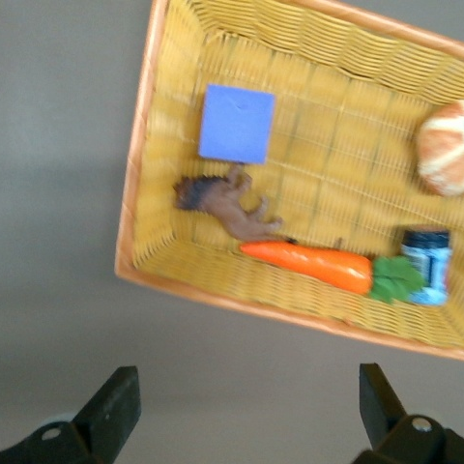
<question>Relative to the gripper's current aim, how far over and up or down is the small jar? I need it in mm.</question>
<answer>168 mm right, then 18 mm up.</answer>
<question>Relative to the gripper's current aim, how far over and up or down is the brown basket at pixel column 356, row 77? I need it in mm.</question>
<answer>95 mm right, then 192 mm up.</answer>
<question>In the approach direction, what's the distance between the fingertips and the brown basket? I need it in mm.</question>
<answer>239 mm.</answer>
<question>Estimate how far from the lens the small jar is. I need it in mm.</question>
<answer>383 mm.</answer>
